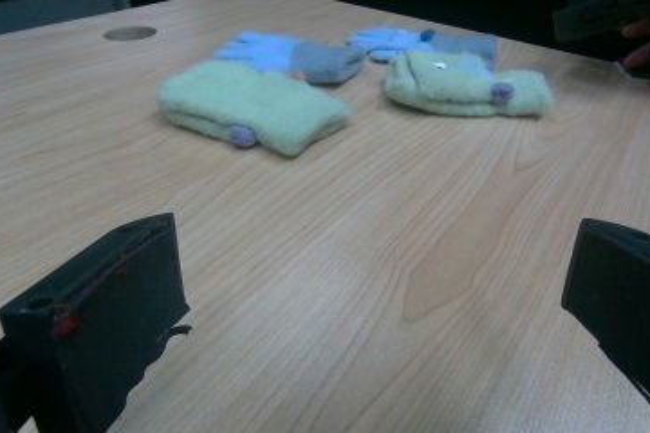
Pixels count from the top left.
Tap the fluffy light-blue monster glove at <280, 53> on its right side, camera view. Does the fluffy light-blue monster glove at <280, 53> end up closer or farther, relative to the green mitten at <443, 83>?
farther

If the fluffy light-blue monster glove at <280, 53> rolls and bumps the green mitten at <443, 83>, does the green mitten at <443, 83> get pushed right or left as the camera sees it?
right

